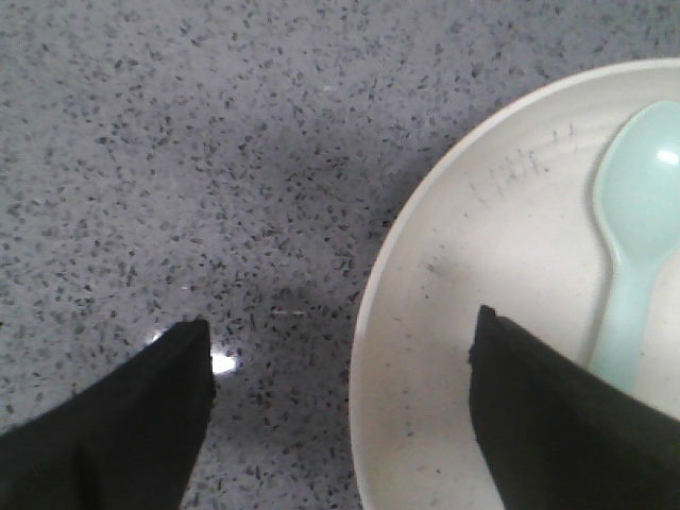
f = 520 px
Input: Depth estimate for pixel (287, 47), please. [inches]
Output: Depth: 7.4 in.
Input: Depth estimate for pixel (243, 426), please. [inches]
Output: Depth: 6.7 in.
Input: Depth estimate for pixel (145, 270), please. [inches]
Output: Depth: 6.9 in.
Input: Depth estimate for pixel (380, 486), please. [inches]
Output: Depth: 5.7 in.
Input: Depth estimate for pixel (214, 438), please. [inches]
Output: Depth: 6.6 in.
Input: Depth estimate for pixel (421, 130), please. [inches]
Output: Depth: 7.2 in.
